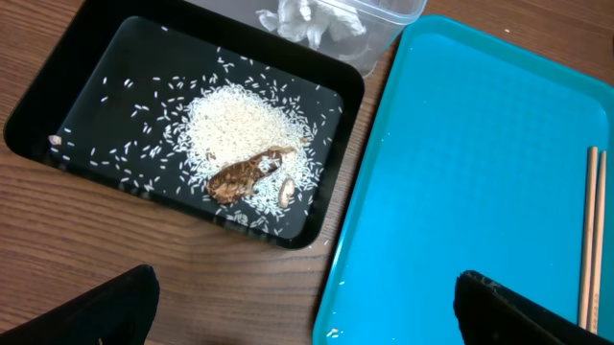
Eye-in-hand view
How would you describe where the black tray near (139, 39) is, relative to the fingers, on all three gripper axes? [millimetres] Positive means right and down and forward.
(-173, -56, 273)

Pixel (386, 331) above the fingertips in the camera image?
no

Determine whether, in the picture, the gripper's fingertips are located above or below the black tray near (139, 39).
below

